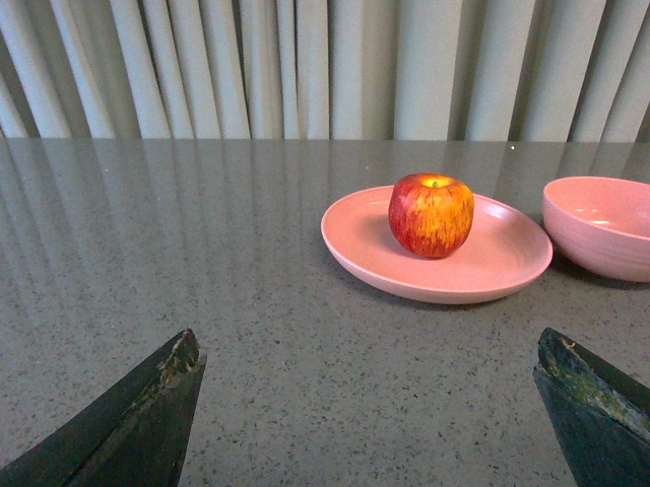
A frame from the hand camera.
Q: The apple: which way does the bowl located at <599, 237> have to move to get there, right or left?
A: left
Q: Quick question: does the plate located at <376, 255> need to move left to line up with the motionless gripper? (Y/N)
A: Y
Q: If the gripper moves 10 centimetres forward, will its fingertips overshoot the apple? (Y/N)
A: N
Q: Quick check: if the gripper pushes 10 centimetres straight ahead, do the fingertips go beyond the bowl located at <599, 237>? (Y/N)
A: N
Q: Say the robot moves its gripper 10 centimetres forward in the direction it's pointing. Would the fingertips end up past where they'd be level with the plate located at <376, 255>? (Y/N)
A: N
